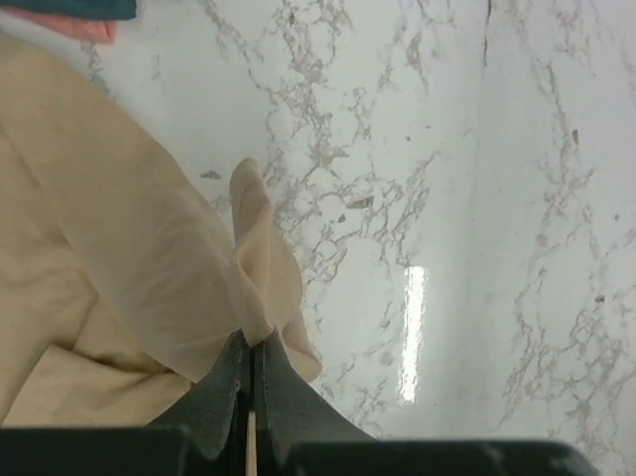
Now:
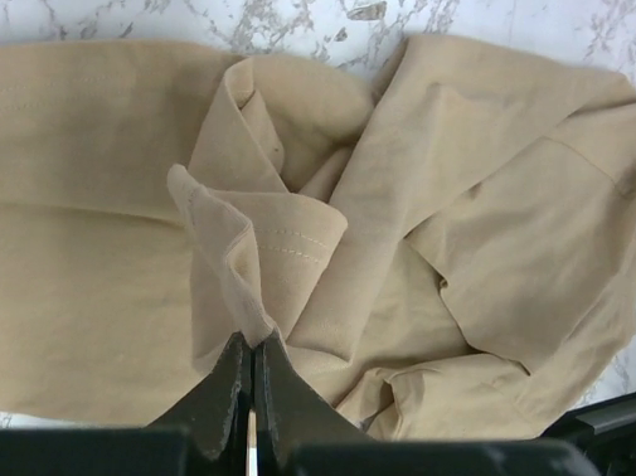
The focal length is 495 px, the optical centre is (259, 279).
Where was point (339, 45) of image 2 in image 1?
[340, 225]
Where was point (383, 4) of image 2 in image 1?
[371, 197]
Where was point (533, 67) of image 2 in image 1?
[493, 231]
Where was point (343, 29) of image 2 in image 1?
[343, 215]
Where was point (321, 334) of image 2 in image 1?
hidden
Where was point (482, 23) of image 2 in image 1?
[449, 203]
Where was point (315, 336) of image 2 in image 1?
hidden
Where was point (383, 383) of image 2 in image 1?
hidden
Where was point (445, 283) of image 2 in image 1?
hidden
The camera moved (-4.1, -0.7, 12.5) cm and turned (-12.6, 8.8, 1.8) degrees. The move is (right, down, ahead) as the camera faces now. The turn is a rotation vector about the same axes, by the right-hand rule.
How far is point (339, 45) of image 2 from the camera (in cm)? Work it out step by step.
Same point in image 1: (340, 225)
Lens distortion: small
With the camera's turn undone = (340, 225) rotated by (12.6, -8.8, -1.8) degrees = (262, 110)
Disparity in x = 262 − 339 = -77 px
Pixels from centre = 262 − 259 = 3 px
Depth = (focal length × move right − pixels from centre × move ahead) ÷ disparity = (495 × (-4.1) − 3 × 12.5) ÷ (-77) = (-2029.5 − 37.5) ÷ (-77) = -2067 ÷ (-77) = 26.8 cm
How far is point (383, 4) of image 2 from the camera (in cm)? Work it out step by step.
Same point in image 1: (371, 197)
Lens distortion: small
With the camera's turn undone = (371, 197) rotated by (12.6, -8.8, -1.8) degrees = (293, 80)
Disparity in x = 293 − 383 = -90 px
Pixels from centre = 293 − 259 = 34 px
Depth = (focal length × move right − pixels from centre × move ahead) ÷ disparity = (495 × (-4.1) − 34 × 12.5) ÷ (-90) = (-2029.5 − 425) ÷ (-90) = -2454.5 ÷ (-90) = 27.3 cm
